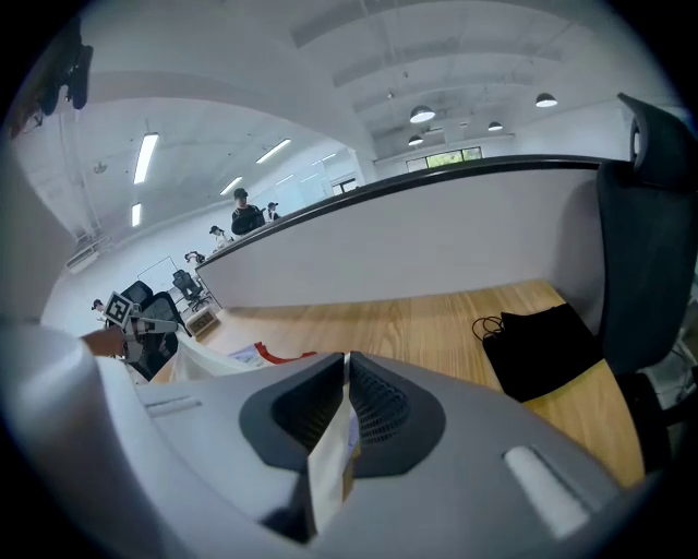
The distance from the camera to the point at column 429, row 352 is 9.4 in.
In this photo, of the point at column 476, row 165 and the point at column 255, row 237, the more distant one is the point at column 255, row 237.
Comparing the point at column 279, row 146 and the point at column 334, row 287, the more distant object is the point at column 279, row 146.
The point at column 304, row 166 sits 172.9 in from the camera.
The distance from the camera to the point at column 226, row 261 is 20.7 in.
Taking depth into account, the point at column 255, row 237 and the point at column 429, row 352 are 19.2 in apart.
